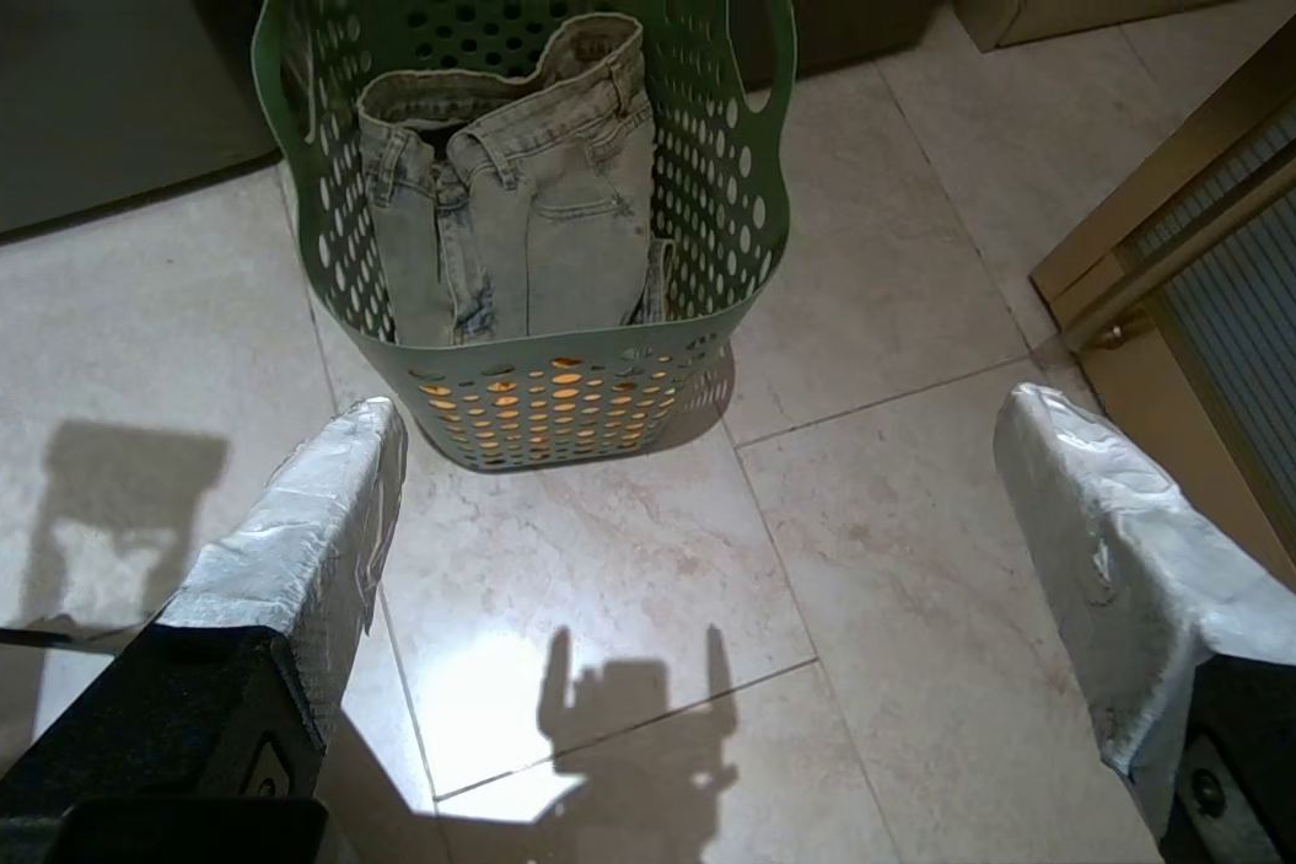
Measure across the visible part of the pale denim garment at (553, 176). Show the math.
Actual size ~ 23.7 cm
Edge pixels: (371, 199), (652, 164)
Size in pixels = sqrt((652 - 371)**2 + (199 - 164)**2) = 283 px
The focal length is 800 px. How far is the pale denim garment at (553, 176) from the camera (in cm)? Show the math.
Distance = focal length * actual size / size in pixels = 800 * 23.7 / 283 = 67.0 cm
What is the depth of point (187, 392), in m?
0.73
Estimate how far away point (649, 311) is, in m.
0.69
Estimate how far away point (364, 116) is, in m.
0.59
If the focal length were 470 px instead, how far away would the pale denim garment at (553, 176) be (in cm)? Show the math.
Distance = focal length * actual size / size in pixels = 470 * 23.7 / 283 = 39.4 cm
